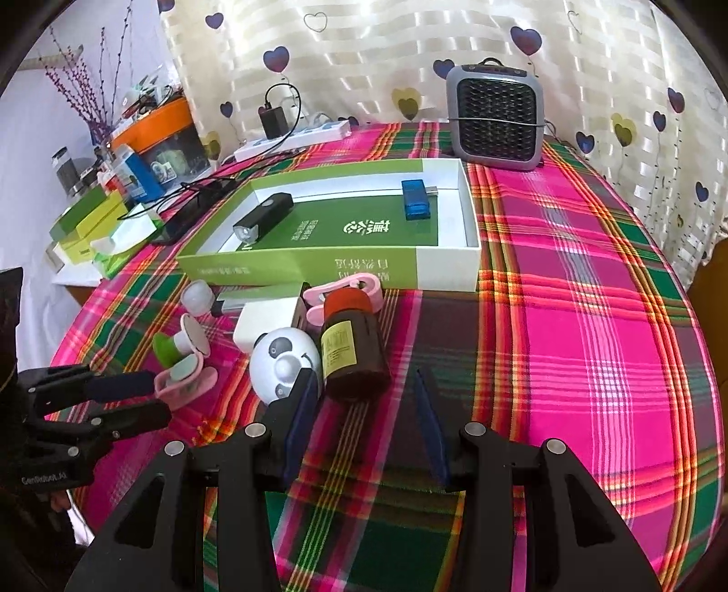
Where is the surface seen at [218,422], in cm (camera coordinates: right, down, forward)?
(-8.3, 6.8, 13.8)

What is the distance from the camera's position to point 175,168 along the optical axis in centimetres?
50.3

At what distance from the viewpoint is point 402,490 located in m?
0.103

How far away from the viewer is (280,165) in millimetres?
415

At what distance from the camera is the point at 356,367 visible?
4.56 inches

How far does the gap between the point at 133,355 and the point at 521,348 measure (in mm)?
300

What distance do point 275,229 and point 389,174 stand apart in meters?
0.126

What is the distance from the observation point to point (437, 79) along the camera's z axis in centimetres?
39.5

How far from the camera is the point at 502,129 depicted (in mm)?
241

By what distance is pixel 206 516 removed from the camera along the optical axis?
100mm

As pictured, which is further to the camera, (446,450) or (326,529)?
(326,529)

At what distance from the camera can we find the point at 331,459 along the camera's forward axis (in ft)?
0.387

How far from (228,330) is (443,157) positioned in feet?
1.052

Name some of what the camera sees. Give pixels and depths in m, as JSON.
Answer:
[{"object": "plaid tablecloth", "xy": [592, 319], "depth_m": 0.135}, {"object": "brown bottle", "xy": [353, 353], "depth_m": 0.121}, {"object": "panda-faced white gadget", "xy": [285, 364], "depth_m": 0.129}]

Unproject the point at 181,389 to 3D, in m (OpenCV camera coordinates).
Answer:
(-0.109, 0.050, 0.138)

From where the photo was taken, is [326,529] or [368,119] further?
[368,119]

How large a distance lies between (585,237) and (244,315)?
280 millimetres

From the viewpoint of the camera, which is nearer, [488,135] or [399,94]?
[488,135]
